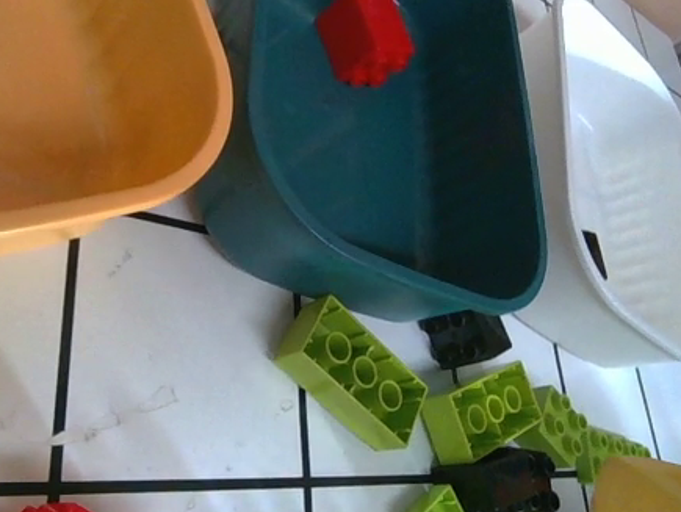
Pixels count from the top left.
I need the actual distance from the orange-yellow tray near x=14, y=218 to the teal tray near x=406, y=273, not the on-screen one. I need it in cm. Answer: around 13.2 cm
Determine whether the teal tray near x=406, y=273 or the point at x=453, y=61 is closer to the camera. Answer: the teal tray near x=406, y=273
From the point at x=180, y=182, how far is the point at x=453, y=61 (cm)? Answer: around 24.7 cm
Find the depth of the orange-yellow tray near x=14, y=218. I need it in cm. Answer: around 13.8 cm
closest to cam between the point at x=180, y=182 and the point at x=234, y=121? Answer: the point at x=180, y=182
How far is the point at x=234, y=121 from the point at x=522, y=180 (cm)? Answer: around 16.0 cm
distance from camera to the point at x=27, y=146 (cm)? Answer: around 20.9 cm
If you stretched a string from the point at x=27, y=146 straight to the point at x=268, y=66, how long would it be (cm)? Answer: around 13.3 cm
